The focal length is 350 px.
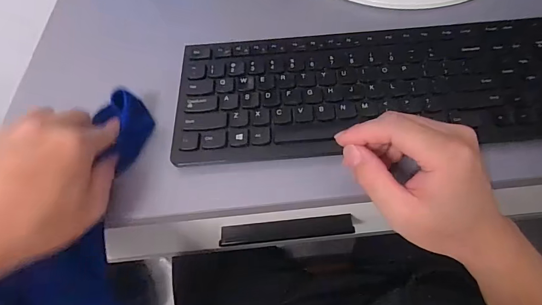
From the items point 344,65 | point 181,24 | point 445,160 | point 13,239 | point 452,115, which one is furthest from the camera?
point 181,24

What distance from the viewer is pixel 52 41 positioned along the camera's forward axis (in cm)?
44.2

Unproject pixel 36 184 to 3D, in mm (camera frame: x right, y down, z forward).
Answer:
(-142, 19, 234)

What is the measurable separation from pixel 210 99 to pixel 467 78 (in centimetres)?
23.6

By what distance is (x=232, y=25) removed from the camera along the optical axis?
19.81 inches

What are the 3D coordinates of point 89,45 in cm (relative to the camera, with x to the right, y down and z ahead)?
(-22.4, -13.6, 46.6)

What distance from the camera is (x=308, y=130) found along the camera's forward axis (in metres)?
0.297

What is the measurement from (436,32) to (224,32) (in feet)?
0.978

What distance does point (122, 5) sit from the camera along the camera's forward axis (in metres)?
0.468

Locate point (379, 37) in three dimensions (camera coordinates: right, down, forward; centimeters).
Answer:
(10.8, -11.3, 32.8)

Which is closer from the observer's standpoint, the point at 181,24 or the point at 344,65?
the point at 344,65

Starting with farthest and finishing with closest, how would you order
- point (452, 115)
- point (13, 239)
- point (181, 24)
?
point (181, 24)
point (452, 115)
point (13, 239)

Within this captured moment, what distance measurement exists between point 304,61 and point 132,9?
0.274 meters

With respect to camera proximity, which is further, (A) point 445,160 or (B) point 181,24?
(B) point 181,24

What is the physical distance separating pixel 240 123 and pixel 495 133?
0.220 meters

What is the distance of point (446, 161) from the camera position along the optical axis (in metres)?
0.199

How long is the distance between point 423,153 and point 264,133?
0.140 m

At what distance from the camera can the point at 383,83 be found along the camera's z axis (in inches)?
12.07

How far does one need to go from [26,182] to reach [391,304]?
35.4 centimetres

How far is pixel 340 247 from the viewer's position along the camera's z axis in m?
0.486

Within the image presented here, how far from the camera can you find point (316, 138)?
0.292 metres

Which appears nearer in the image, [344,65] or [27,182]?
[27,182]

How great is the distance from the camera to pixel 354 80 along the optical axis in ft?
1.028
